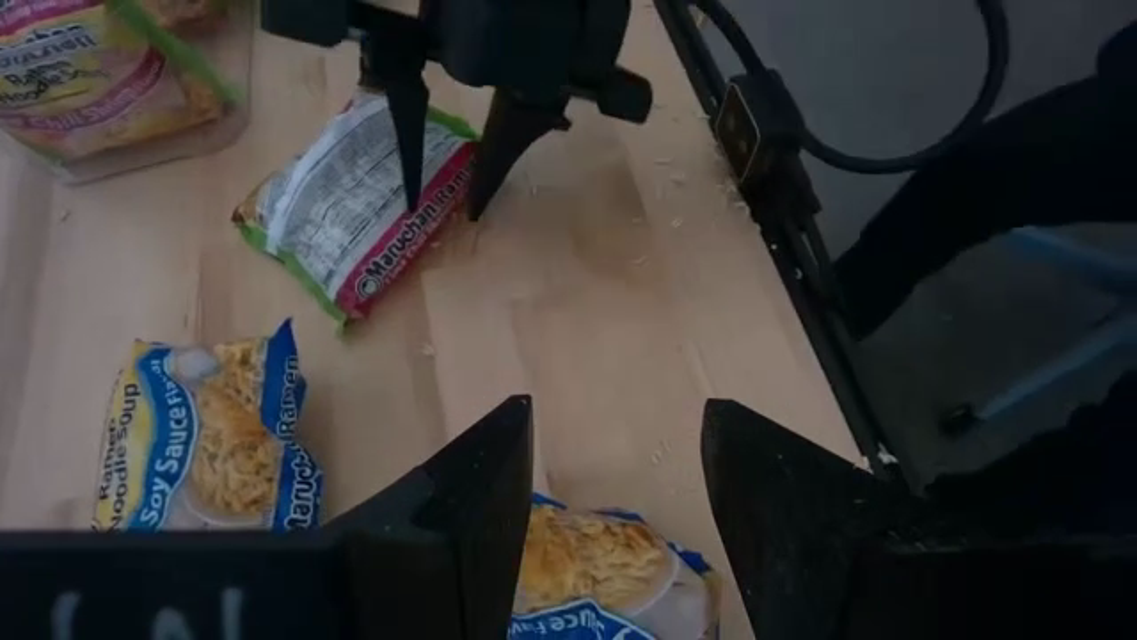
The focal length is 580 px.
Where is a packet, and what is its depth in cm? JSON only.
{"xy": [206, 468], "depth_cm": 26.1}
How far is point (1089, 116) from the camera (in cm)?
69.6
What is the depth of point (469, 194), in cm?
32.6
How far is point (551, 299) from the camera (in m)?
0.326
